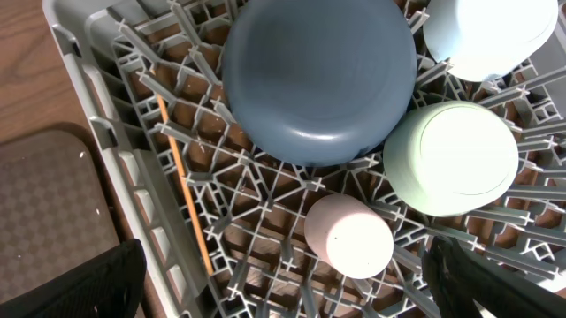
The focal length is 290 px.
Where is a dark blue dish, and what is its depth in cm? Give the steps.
Location: (319, 79)
Edges: (223, 83), (414, 83)
Size in the image = 414 − 223 = 191 px
True size ≈ 17.9 cm
Distance from the camera = focal length × true size ÷ size in the image = 290 × 17.9 ÷ 191 = 27.2 cm
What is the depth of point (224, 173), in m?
0.339
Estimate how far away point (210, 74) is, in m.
0.310
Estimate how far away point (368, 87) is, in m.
0.252
